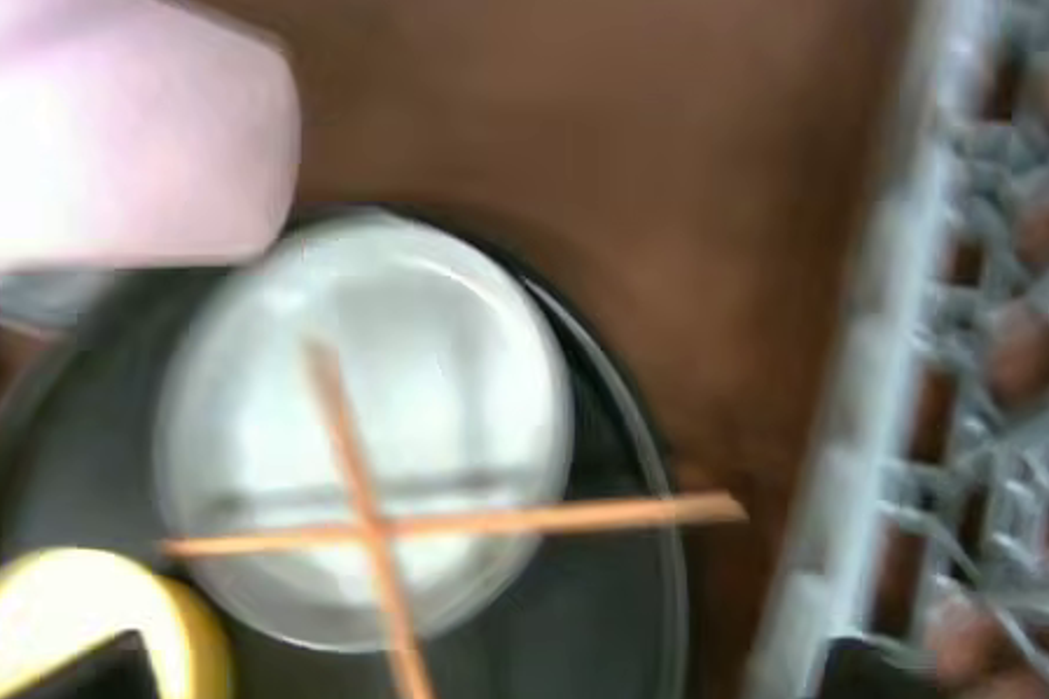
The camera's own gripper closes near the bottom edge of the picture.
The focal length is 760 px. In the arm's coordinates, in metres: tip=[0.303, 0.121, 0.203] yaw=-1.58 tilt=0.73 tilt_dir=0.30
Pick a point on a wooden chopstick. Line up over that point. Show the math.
Wooden chopstick: at (407, 667)
Spot straight below the gripper: (631, 624)
Offset right in the picture ≈ -0.087 m
Offset up in the picture ≈ -0.017 m
Picture right, in the arm's axes = (cos(yaw), sin(yaw)) = (cos(-1.58), sin(-1.58)) = (-0.009, -1.000)
Picture up, in the arm's axes = (-sin(yaw), cos(yaw)) = (1.000, -0.009)
Move = offset right * picture right + offset up * picture up = -0.087 * (-0.009, -1.000) + (-0.017) * (1.000, -0.009) = (-0.016, 0.087) m
New position = tip + move = (0.303, 0.121) + (-0.016, 0.087) = (0.287, 0.208) m
Distance to move = sqrt((-0.016)^2 + 0.087^2) = 0.088 m
Lined up before moving (within 0.02 m)? 0.088 >= 0.02, so no
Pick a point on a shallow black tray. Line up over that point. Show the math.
Shallow black tray: at (559, 674)
Spot straight below the gripper: (631, 624)
Offset right in the picture ≈ -0.029 m
Offset up in the picture ≈ -0.019 m
Picture right, in the arm's axes = (cos(yaw), sin(yaw)) = (cos(-1.58), sin(-1.58)) = (-0.009, -1.000)
Picture up, in the arm's axes = (-sin(yaw), cos(yaw)) = (1.000, -0.009)
Move = offset right * picture right + offset up * picture up = -0.029 * (-0.009, -1.000) + (-0.019) * (1.000, -0.009) = (-0.019, 0.029) m
New position = tip + move = (0.303, 0.121) + (-0.019, 0.029) = (0.284, 0.150) m
Distance to move = sqrt((-0.019)^2 + 0.029^2) = 0.035 m
Lined up before moving (within 0.02 m)? 0.035 >= 0.02, so no
